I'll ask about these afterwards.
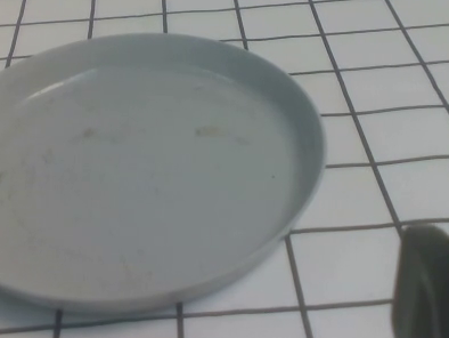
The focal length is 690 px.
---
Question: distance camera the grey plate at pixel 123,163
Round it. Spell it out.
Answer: Thirty-four centimetres.

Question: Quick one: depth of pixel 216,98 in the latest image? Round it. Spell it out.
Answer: Thirty-seven centimetres.

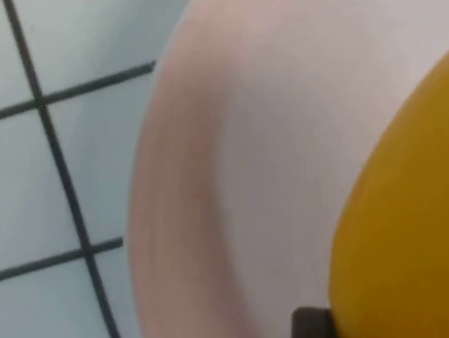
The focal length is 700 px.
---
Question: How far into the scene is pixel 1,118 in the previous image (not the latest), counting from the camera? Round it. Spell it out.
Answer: Thirty-six centimetres.

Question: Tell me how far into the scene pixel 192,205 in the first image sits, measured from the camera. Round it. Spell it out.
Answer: Thirty-one centimetres.

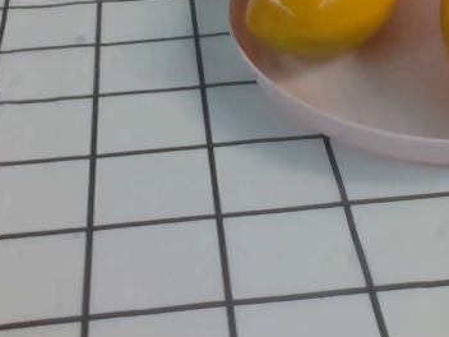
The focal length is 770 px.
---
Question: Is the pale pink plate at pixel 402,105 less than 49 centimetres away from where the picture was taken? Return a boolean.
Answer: True

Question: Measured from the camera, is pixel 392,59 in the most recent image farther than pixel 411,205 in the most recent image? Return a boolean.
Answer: True

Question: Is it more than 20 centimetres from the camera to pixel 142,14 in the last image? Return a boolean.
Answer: True

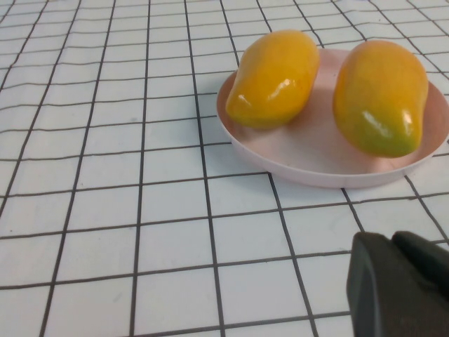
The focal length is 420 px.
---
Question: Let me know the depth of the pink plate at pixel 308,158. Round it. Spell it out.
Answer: Thirty-two centimetres.

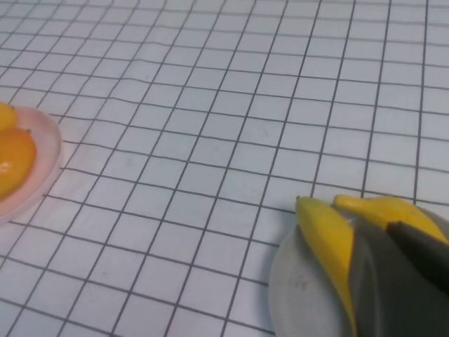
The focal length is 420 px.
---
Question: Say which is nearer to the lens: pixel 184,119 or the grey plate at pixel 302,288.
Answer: The grey plate at pixel 302,288.

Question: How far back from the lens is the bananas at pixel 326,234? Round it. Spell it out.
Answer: Thirty-five centimetres.

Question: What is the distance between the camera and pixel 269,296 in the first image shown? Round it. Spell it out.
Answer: Twenty-eight centimetres.

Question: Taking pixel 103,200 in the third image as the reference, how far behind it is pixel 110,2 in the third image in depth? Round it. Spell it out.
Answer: Ten centimetres.

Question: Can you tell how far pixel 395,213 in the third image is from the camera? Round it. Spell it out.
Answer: Twenty-nine centimetres.

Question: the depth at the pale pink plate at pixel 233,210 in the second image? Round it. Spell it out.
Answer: Eighteen centimetres.

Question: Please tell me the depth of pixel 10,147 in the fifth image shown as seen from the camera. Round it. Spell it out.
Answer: Forty-five centimetres.

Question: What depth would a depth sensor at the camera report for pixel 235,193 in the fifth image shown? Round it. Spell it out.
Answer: Forty-four centimetres.

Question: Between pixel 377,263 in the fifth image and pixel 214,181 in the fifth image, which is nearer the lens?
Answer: Pixel 377,263 in the fifth image.

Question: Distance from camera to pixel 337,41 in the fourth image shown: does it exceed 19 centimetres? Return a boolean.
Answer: True

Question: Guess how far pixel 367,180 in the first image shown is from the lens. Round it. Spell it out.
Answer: Thirty-three centimetres.

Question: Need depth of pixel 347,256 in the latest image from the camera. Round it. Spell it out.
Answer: Thirty-four centimetres.

